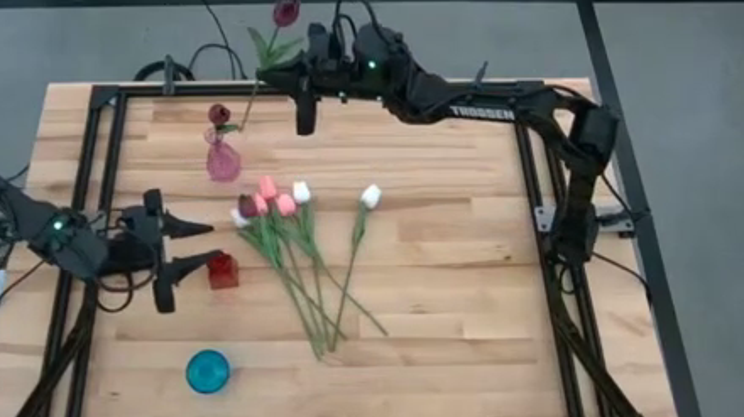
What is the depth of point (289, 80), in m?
0.82
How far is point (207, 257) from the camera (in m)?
0.82
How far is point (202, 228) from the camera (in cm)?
84.4
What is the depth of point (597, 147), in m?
0.70
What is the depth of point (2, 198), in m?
0.77
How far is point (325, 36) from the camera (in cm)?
78.3
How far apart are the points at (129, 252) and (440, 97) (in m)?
0.50
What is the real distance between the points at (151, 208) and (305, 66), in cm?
32.3
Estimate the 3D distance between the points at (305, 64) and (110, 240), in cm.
39.5
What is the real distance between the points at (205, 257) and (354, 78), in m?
0.35
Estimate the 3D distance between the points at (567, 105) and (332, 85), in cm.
33.3
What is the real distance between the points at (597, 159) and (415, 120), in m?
0.25
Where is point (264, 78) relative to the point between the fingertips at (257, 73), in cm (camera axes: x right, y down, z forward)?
1.1, 0.9, -0.6
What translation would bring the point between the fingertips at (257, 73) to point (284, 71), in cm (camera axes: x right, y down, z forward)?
4.3, -0.2, -0.2
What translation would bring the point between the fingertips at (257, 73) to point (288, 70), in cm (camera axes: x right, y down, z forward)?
4.8, -0.4, -0.5
